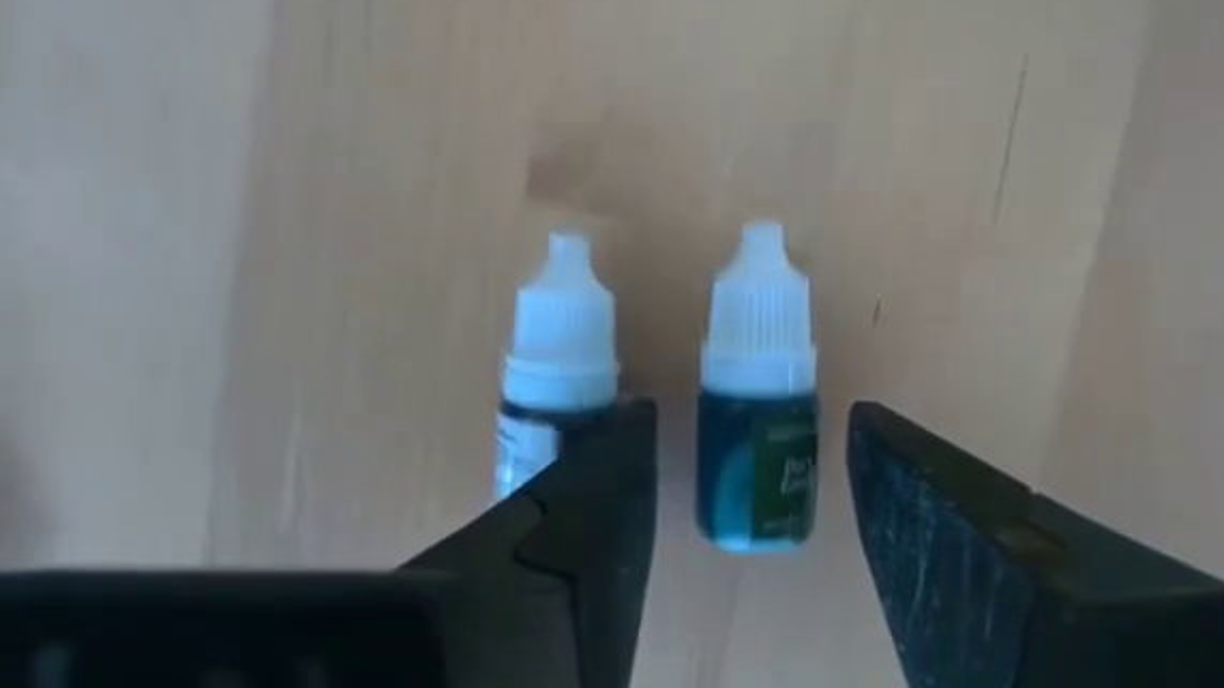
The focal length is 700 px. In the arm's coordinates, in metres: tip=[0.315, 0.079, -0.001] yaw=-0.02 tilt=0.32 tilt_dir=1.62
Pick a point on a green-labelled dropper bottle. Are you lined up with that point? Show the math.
Green-labelled dropper bottle: pixel (755, 423)
Spot straight below the gripper: (750, 456)
Offset right in the picture ≈ 0.000 m
Offset up in the picture ≈ 0.007 m
Picture right, in the arm's axes = (cos(yaw), sin(yaw)) = (cos(-0.02), sin(-0.02)) = (1.000, -0.020)
Picture up, in the arm's axes = (-sin(yaw), cos(yaw)) = (0.020, 1.000)
Move = offset right * picture right + offset up * picture up = 0.000 * (1.000, -0.020) + 0.007 * (0.020, 1.000) = (0.000, 0.007) m
Goal = tip + move = (0.315, 0.079) + (0.000, 0.007) = (0.315, 0.086) m
Distance to move = sqrt(0.000^2 + 0.007^2) = 0.007 m
Lined up (within 0.02 m)? 0.007 < 0.02, so yes
